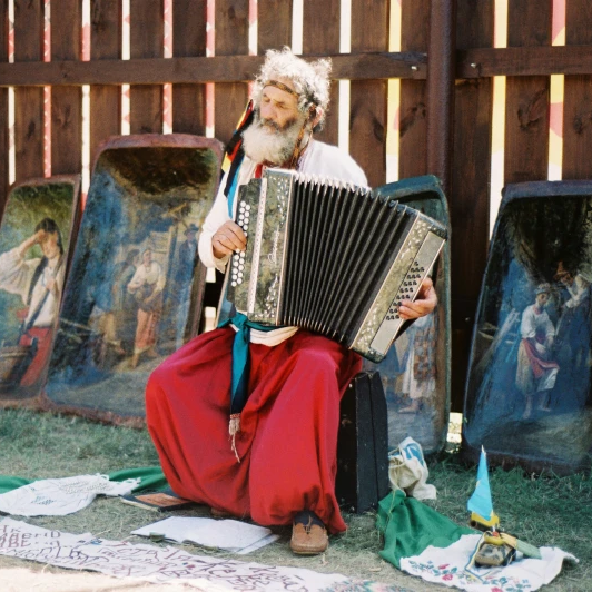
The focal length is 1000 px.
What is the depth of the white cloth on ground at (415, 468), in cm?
413.3
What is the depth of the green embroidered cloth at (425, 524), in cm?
367.4
